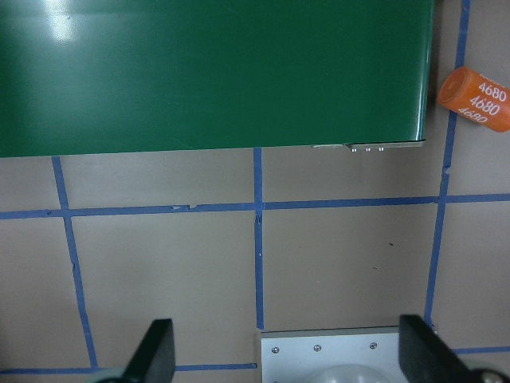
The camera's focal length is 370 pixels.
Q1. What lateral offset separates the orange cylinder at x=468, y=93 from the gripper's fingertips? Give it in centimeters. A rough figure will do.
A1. right: 22 centimeters

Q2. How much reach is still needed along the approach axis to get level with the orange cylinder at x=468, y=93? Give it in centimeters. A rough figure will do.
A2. about 26 centimeters

